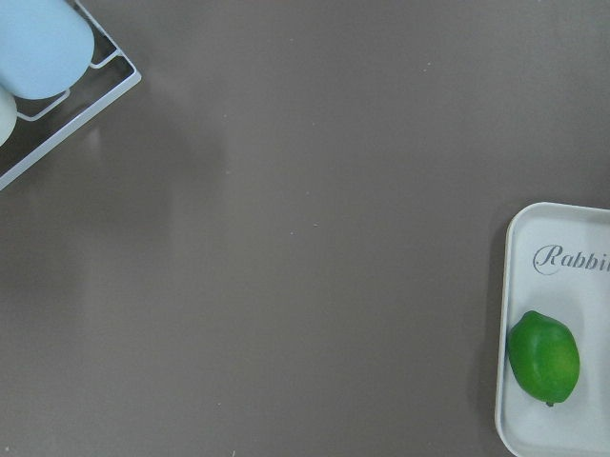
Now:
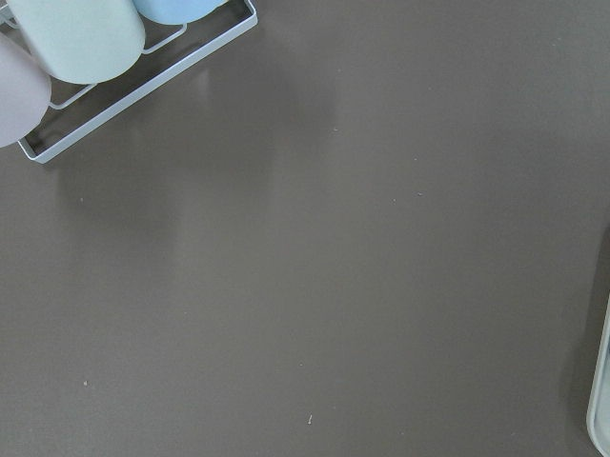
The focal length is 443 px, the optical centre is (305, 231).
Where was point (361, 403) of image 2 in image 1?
[281, 434]
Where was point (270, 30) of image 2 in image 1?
[155, 83]
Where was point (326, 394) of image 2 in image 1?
[246, 431]
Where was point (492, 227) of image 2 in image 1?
[386, 248]
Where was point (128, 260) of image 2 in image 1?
[36, 324]
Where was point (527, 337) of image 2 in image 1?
[431, 349]
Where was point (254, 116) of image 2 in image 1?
[147, 168]
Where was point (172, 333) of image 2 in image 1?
[87, 391]
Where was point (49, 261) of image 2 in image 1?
out of view
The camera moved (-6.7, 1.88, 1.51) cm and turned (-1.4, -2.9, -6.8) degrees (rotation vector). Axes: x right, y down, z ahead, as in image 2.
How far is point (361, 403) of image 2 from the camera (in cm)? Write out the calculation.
Match in image 1: (281, 434)
Lens distortion: small
With the camera's turn undone = (281, 434) rotated by (1.4, 2.9, 6.8) degrees = (281, 418)
Shift in x = 281 - 361 = -80 px
Pixels from centre = 281 - 305 = -24 px
Depth = (focal length * move right - pixels from centre * move ahead) / shift = (443 * (-6.7) - (-24) * 1.51) / (-80) = (-2968.1 - (-36.24)) / (-80) = -2931.86 / (-80) = 36.6 cm
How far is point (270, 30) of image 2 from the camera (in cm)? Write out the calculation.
Match in image 1: (155, 83)
Lens distortion: small
With the camera's turn undone = (155, 83) rotated by (1.4, 2.9, 6.8) degrees = (197, 58)
Shift in x = 197 - 270 = -73 px
Pixels from centre = 197 - 305 = -108 px
Depth = (focal length * move right - pixels from centre * move ahead) / shift = (443 * (-6.7) - (-108) * 1.51) / (-73) = (-2968.1 - (-163.08)) / (-73) = -2805.02 / (-73) = 38.4 cm
